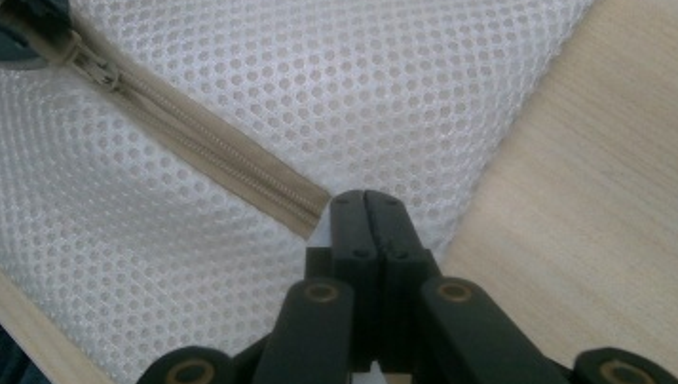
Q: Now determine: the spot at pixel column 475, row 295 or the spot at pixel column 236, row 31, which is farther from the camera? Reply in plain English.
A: Probably the spot at pixel column 236, row 31.
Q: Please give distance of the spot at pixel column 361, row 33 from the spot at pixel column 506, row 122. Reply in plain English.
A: Looks like 4.8 cm.
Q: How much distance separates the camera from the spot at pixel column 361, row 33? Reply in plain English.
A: That's 12.1 cm.
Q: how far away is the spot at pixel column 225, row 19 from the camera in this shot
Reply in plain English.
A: Around 12.8 cm.
